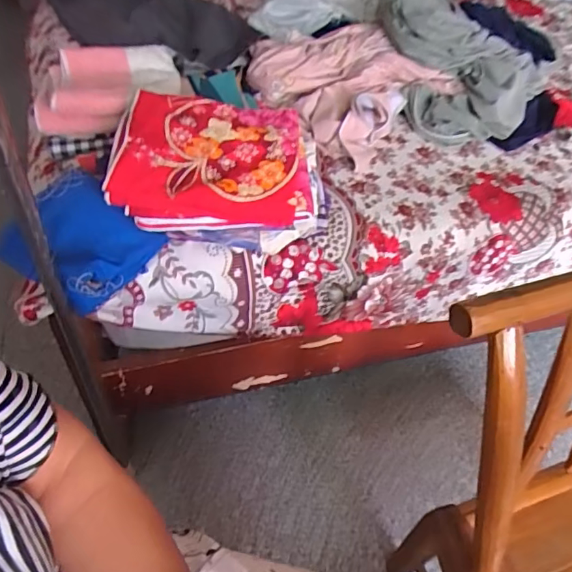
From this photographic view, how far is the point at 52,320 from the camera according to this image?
0.565 meters

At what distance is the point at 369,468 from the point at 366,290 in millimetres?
411

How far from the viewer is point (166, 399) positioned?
2.610ft

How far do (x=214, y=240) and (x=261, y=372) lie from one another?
11.61 inches

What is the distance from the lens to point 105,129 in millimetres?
639

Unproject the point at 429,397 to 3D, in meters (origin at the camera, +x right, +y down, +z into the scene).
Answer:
(0.305, 0.237, 1.046)

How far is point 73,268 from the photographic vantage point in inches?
20.73

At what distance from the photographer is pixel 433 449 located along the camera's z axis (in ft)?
3.207

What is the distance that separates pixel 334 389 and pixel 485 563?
507 mm

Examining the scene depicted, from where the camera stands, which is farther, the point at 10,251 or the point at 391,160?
the point at 391,160

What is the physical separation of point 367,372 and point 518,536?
48.4 cm

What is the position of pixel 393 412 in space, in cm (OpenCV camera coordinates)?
(22.2, 26.0, 101.8)

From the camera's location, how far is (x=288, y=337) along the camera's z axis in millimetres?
779

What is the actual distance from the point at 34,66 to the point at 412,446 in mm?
1003

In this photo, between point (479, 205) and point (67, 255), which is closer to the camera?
point (67, 255)

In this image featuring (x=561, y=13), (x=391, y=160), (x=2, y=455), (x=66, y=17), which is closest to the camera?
(x=2, y=455)

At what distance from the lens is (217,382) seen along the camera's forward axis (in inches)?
31.98

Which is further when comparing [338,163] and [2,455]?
[338,163]

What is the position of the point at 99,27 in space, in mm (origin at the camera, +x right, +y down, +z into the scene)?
(-321, -445, 848)

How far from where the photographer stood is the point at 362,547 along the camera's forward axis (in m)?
0.858

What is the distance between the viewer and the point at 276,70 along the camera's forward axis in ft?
2.599

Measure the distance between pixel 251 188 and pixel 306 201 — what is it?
72 mm

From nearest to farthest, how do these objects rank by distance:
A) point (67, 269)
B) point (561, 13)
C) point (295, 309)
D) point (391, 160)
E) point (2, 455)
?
point (2, 455), point (67, 269), point (295, 309), point (391, 160), point (561, 13)
